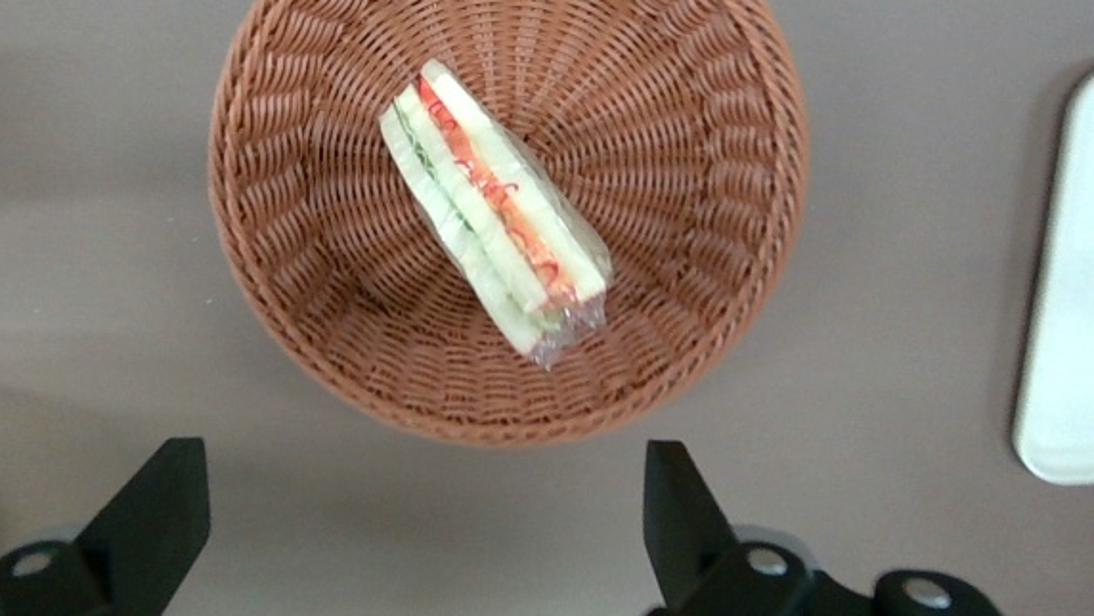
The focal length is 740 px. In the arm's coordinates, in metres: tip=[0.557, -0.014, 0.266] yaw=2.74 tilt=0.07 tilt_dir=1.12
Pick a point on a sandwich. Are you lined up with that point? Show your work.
Sandwich: pixel (492, 209)
Spot straight below the gripper: (458, 241)
Gap right in the image: about 0.016 m
Gap up in the image: about 0.014 m
Image right, in the arm's axes = (cos(yaw), sin(yaw)) = (cos(2.74), sin(2.74)) = (-0.920, 0.391)
Image up, in the arm's axes = (-sin(yaw), cos(yaw)) = (-0.391, -0.920)
Move = gap right * image right + gap up * image up = 0.016 * (-0.920, 0.391) + 0.014 * (-0.391, -0.920) = (-0.020, -0.007) m
Target = tip + move = (0.557, -0.014) + (-0.020, -0.007) = (0.537, -0.021) m
Length of the move = sqrt((-0.020)^2 + (-0.007)^2) = 0.021 m
Lined up (within 0.02 m)? 0.021 >= 0.02, so no
